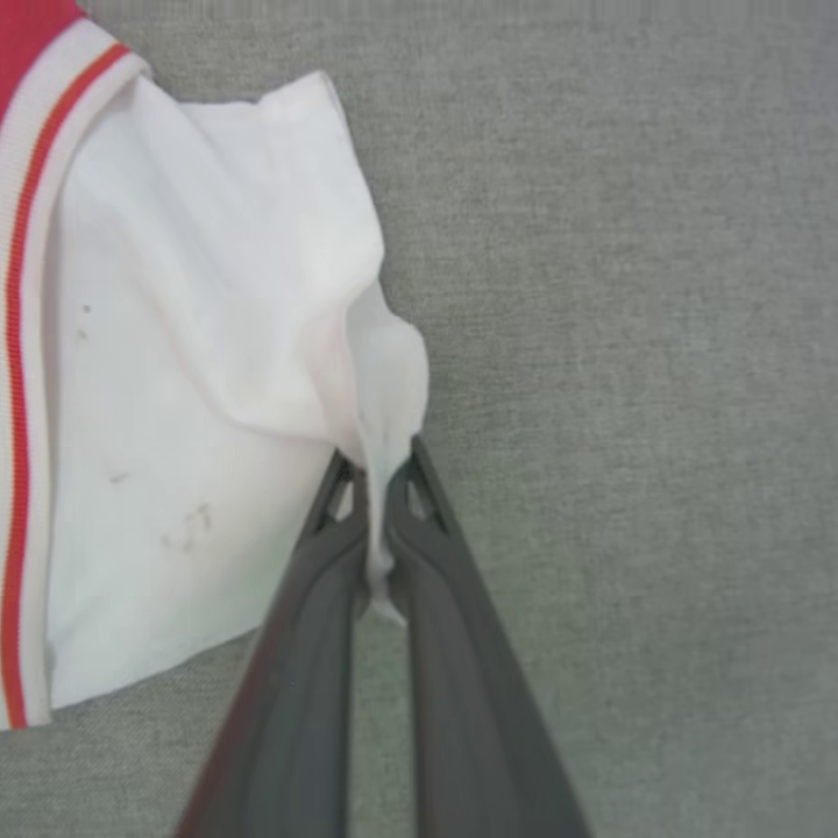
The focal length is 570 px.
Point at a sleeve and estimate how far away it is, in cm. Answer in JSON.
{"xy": [186, 383], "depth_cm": 12.5}
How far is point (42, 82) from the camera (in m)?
0.120
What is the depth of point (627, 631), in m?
0.139
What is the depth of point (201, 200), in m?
0.127
